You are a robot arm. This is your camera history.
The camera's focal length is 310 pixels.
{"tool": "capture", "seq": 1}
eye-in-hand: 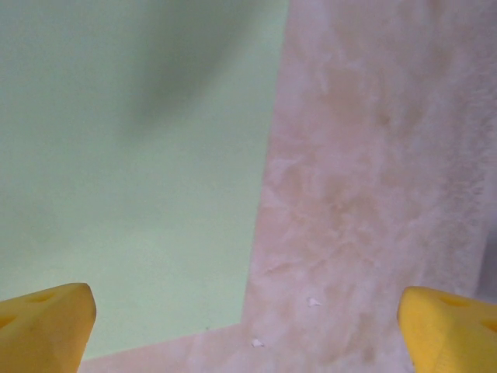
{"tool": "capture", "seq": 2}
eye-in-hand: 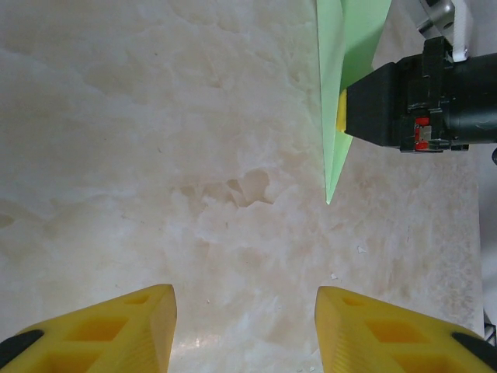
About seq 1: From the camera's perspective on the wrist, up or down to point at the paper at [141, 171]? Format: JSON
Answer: {"estimate": "up"}
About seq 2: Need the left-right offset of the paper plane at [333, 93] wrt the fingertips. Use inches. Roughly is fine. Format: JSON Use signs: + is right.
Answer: {"right_in": 3}
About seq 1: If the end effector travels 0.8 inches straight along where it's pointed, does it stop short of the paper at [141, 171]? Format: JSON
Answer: {"estimate": true}
